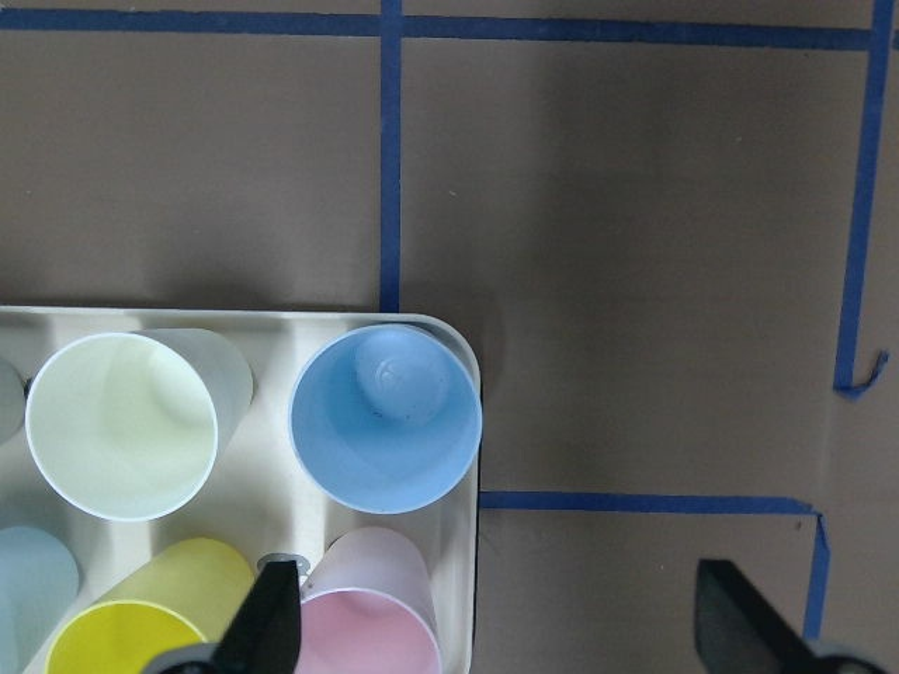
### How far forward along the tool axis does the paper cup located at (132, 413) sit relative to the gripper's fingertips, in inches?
6.0

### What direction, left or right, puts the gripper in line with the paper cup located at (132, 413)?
left

